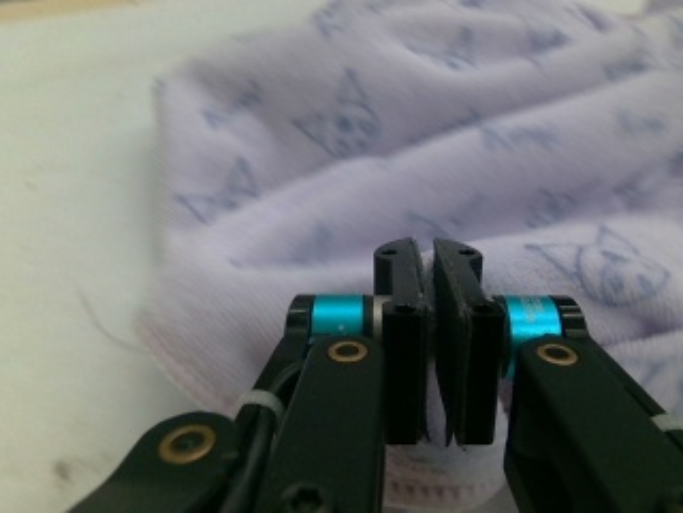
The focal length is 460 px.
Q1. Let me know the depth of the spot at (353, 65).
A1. I'd estimate 17.3 centimetres.

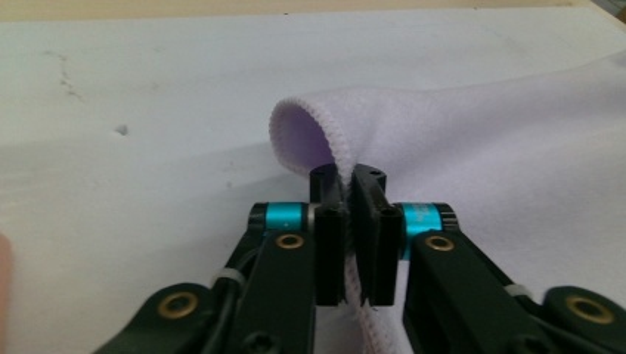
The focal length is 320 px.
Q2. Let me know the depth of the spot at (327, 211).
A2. I'd estimate 8.1 centimetres.

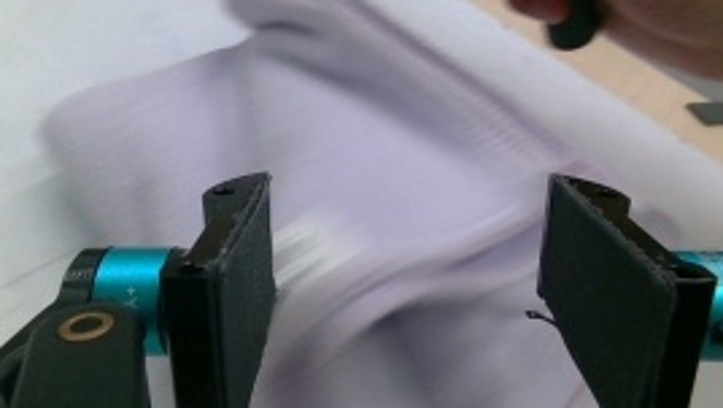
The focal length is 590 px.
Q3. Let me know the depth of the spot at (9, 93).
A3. I'd estimate 24.1 centimetres.

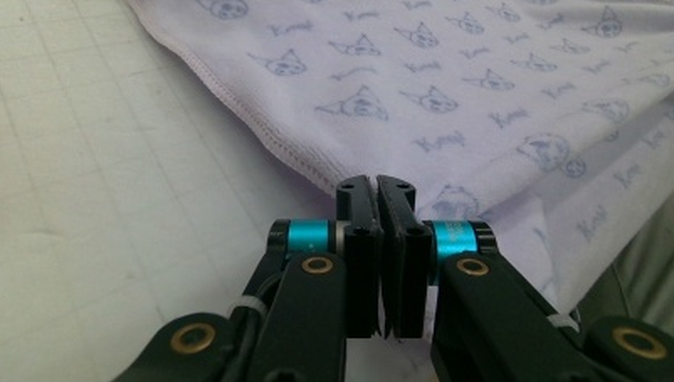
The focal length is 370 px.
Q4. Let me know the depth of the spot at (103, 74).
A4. I'd estimate 16.1 centimetres.

